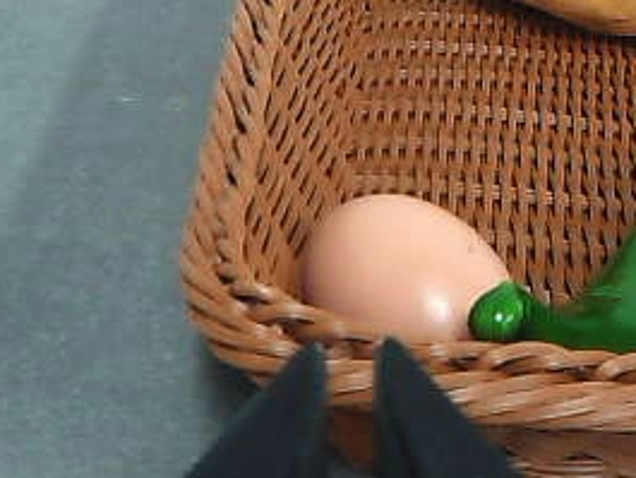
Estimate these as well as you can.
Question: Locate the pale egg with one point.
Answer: (402, 265)

